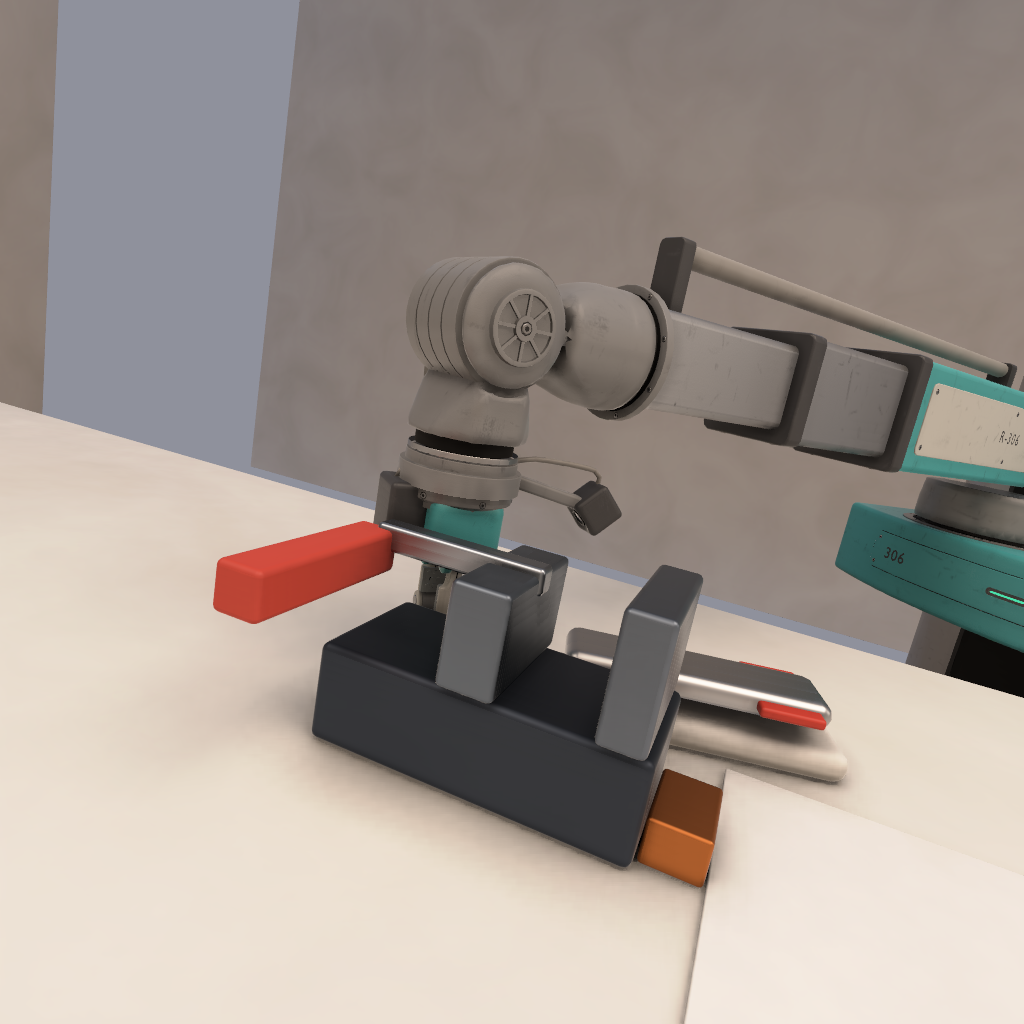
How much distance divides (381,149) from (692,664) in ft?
12.576

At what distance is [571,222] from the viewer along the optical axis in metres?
3.286

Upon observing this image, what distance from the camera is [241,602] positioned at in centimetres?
25.8

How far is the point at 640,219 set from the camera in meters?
3.170

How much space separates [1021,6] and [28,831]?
12.142 feet

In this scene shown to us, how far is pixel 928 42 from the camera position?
2691 millimetres

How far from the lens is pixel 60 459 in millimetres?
745

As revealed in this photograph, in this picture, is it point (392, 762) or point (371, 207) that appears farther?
point (371, 207)

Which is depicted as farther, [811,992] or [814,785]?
[814,785]

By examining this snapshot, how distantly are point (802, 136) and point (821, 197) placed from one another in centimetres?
26.6

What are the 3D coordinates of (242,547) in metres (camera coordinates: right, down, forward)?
(-0.226, 0.030, 0.579)

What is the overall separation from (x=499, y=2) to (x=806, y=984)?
3980mm

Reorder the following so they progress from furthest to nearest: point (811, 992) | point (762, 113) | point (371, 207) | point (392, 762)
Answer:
point (371, 207), point (762, 113), point (392, 762), point (811, 992)

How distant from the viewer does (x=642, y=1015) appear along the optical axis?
0.722ft

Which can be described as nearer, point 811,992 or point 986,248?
point 811,992

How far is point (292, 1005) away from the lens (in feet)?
0.662

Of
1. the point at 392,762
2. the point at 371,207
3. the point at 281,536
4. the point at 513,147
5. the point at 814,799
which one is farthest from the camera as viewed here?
the point at 371,207

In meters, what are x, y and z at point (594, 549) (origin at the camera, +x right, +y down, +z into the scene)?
(0.413, 0.188, 3.462)

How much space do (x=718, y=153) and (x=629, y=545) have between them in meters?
1.799

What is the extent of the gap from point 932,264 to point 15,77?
351.9 centimetres

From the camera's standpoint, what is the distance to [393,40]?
3487mm

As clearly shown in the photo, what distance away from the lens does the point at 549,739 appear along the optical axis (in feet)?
0.938

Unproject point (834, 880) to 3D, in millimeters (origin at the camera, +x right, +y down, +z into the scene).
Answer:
(139, 159, 297)
